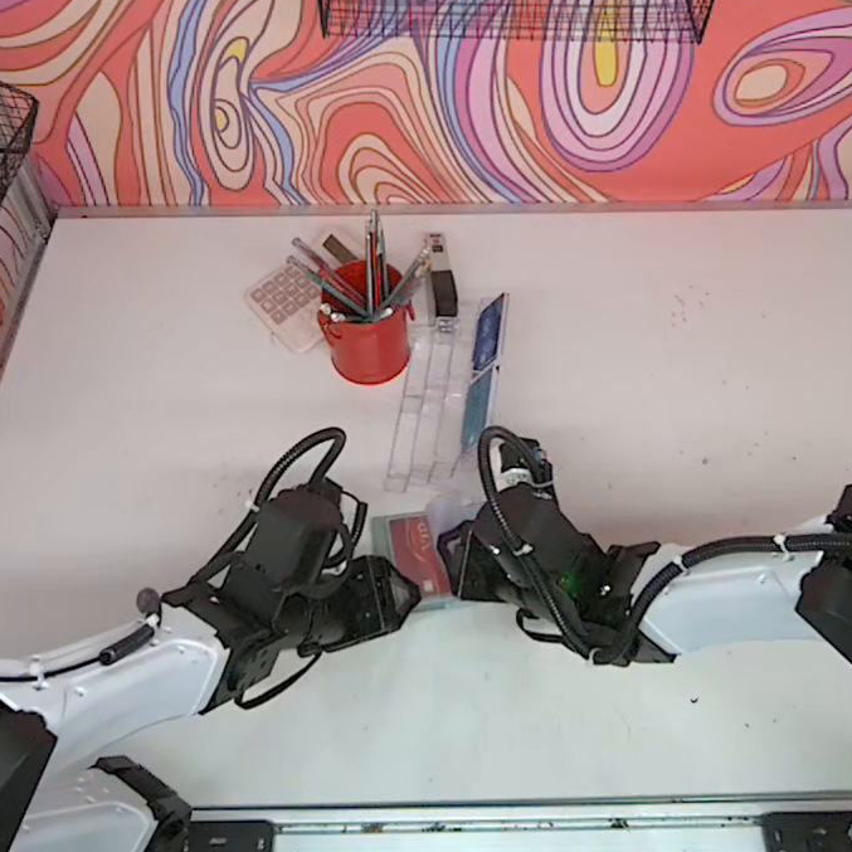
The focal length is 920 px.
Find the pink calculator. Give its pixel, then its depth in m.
(287, 298), 1.122 m
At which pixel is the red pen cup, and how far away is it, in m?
(368, 329), 1.028 m
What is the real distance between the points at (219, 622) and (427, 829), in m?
0.295
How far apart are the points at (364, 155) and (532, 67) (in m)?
0.251
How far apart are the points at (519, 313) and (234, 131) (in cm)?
43.6
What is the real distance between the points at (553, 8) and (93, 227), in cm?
67.5
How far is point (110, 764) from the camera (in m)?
0.663
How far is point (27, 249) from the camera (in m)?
1.253
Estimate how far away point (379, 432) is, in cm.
104.0
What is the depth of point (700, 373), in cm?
108.3
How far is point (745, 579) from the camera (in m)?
0.569
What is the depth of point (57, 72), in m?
1.114
